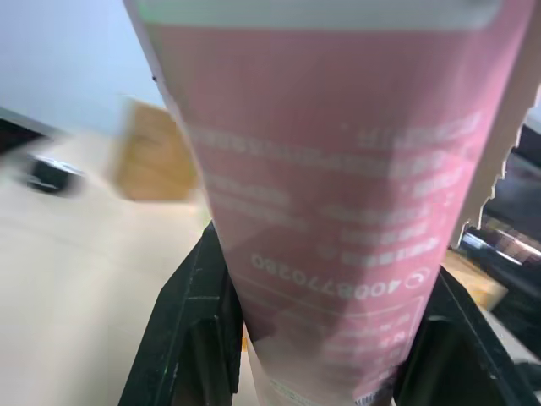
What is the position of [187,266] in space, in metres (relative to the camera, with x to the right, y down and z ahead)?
(-0.017, 0.013, 0.068)

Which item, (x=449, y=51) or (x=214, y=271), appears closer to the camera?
(x=449, y=51)

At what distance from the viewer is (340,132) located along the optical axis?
51 mm

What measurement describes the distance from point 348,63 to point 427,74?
10mm

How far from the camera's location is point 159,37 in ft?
0.172

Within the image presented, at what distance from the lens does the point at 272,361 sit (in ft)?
0.220

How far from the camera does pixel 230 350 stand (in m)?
0.066

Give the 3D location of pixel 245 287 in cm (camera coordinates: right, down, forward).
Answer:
(-0.5, 1.5, 6.1)

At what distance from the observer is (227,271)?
0.064 m

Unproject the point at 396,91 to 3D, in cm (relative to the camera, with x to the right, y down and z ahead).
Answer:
(1.7, -1.6, 4.6)

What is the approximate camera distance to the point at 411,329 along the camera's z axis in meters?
0.058

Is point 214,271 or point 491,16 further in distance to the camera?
point 214,271

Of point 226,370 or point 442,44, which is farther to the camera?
point 226,370

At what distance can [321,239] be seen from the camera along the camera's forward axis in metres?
0.061

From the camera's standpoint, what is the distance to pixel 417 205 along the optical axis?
5.6 cm

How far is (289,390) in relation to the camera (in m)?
0.068

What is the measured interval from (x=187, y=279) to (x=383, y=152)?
4.3cm

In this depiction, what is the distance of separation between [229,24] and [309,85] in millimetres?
15
